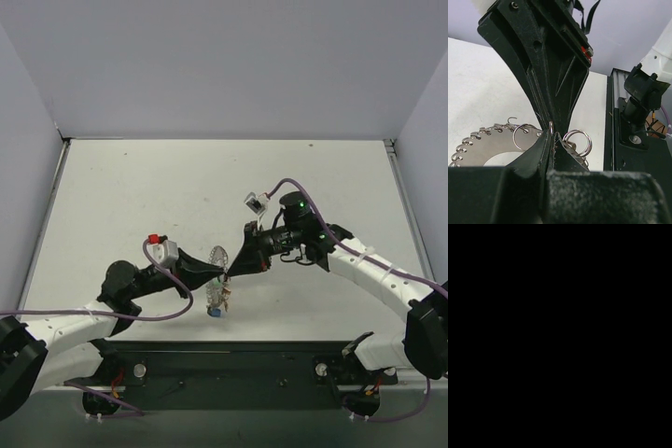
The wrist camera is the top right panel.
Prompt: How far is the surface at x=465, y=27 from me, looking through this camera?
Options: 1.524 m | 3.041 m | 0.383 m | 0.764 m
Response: 0.764 m

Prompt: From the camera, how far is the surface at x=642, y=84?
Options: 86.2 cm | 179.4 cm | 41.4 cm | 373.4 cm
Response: 41.4 cm

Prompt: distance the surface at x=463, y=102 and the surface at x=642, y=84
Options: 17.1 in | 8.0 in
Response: 17.1 in

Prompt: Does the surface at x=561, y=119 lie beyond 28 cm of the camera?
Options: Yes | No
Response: No

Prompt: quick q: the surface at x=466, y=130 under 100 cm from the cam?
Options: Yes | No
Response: Yes

